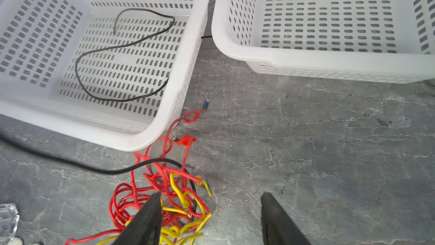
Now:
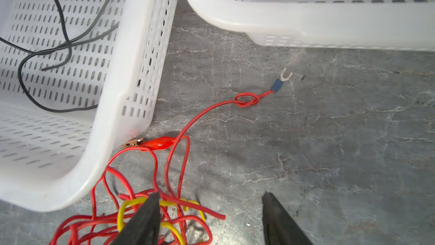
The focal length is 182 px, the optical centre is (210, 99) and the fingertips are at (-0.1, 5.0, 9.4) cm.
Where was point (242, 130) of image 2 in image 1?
[243, 130]
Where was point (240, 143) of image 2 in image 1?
[241, 140]
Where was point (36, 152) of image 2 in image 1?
[110, 126]
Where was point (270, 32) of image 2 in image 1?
[262, 63]
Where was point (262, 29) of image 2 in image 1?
[256, 60]
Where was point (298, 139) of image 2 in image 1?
[283, 138]
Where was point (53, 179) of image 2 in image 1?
[132, 134]
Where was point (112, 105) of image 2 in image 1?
[172, 95]
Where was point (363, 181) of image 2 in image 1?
[329, 169]
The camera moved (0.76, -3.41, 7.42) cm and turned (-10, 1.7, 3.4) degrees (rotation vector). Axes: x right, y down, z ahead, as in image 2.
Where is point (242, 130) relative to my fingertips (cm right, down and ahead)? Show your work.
Same point in image 1: (243, 130)
Lens distortion: small
Corrected for the turn = (243, 130) rotated by (10, -1.7, -3.4) degrees = (238, 96)
Shift in y = 96 - 130 = -34 px
Pixels from centre = 96 - 99 = -3 px
Depth = (focal length * move down - pixels from centre * move ahead) / shift = (182 * (-3.41) - (-3) * 7.42) / (-34) = (-620.62 - (-22.26)) / (-34) = -598.36 / (-34) = 17.6 cm
Right of the camera ~ 3.1 cm
Down from the camera ~ 2.8 cm
Offset = (right, down, depth) - fingertips = (3.1, 2.8, 17.6) - (-0.1, 5.0, 9.4) = (3.2, -2.2, 8.2) cm
Is that point where the fingertips would close? no
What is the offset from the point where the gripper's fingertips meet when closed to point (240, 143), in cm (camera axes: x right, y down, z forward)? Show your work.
Same point in image 1: (241, 140)
Lens distortion: small
Corrected for the turn = (241, 140) rotated by (10, -1.7, -3.4) degrees = (236, 106)
Shift in y = 106 - 143 = -37 px
Pixels from centre = 106 - 99 = 7 px
Depth = (focal length * move down - pixels from centre * move ahead) / shift = (182 * (-3.41) - 7 * 7.42) / (-37) = (-620.62 - 51.94) / (-37) = -672.56 / (-37) = 18.2 cm
Right of the camera ~ 3.0 cm
Down from the camera ~ 4.2 cm
Offset = (right, down, depth) - fingertips = (3.0, 4.2, 18.2) - (-0.1, 5.0, 9.4) = (3.1, -0.8, 8.8) cm
Is that point where the fingertips would close? no
